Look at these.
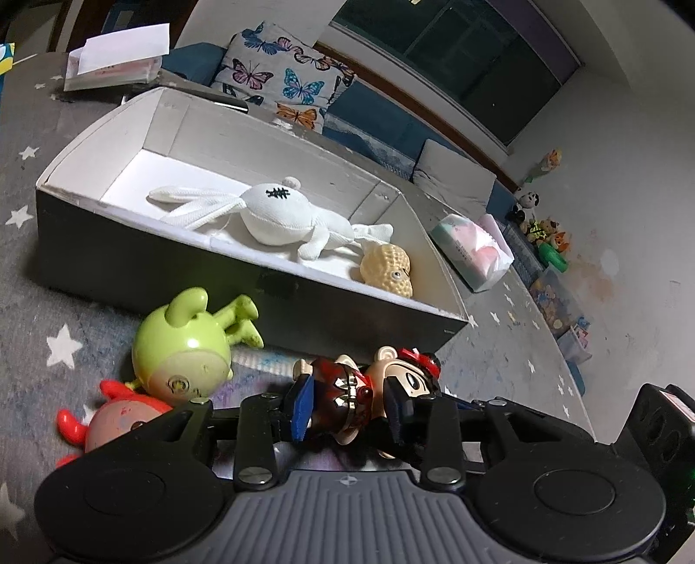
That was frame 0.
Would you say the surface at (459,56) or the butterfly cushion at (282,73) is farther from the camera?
The surface at (459,56).
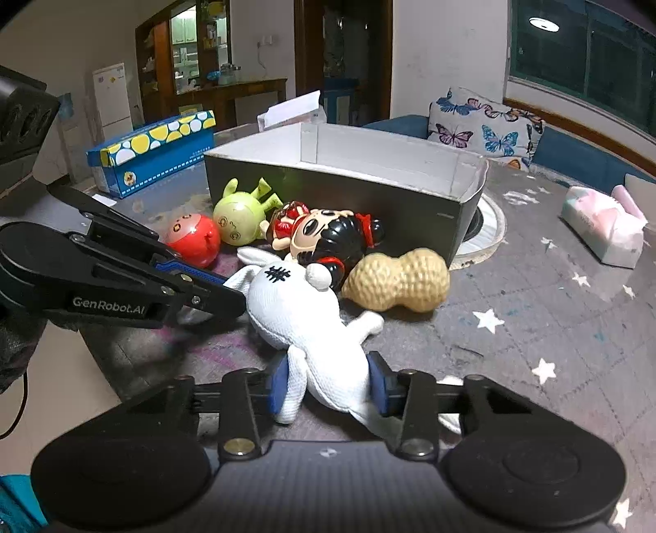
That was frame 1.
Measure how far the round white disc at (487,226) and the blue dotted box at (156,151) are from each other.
Approx. 0.521 m.
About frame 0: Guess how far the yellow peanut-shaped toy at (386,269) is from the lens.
Approx. 0.270 m.
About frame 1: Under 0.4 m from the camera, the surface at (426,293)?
Yes.
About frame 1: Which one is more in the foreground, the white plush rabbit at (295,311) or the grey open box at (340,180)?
The white plush rabbit.
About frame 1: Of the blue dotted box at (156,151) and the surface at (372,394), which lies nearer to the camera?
The surface at (372,394).
